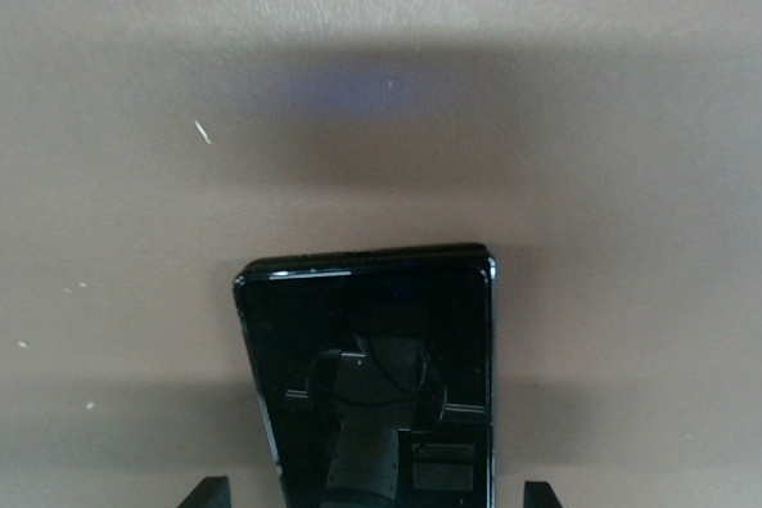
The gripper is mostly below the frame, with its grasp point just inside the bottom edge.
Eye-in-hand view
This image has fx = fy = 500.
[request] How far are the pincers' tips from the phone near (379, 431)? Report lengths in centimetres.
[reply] About 2.4 cm straight-line.
